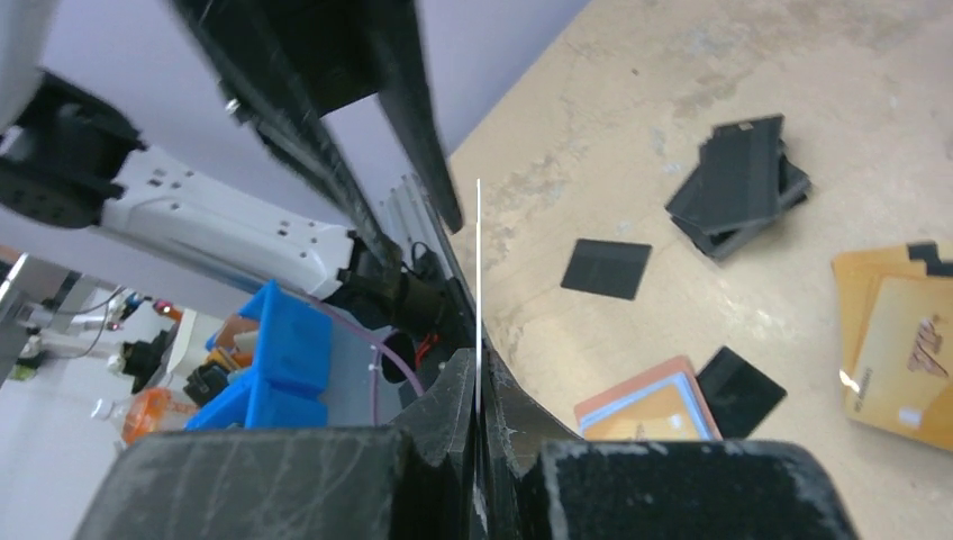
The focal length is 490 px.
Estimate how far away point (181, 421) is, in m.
0.797
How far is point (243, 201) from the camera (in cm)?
43.5
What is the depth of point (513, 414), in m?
0.090
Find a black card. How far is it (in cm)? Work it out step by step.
Pixel: (743, 394)
Opposite edges: (713, 415), (756, 369)
Span in the image = sqrt((756 - 713)^2 + (415 - 369)^2) = 63 px
Physical span: about 4.3 cm
Depth = focal length * physical span / span in the image = 490 * 4.3 / 63 = 33.4 cm
